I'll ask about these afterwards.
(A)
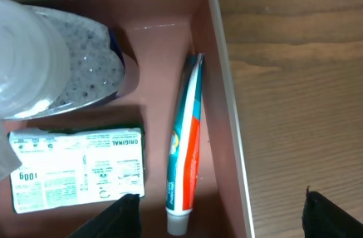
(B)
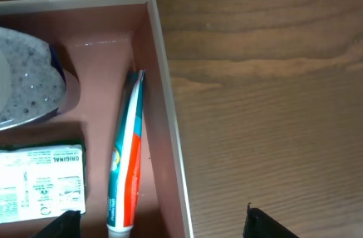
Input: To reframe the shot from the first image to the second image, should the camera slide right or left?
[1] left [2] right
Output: 2
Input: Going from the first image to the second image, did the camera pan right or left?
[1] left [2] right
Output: 2
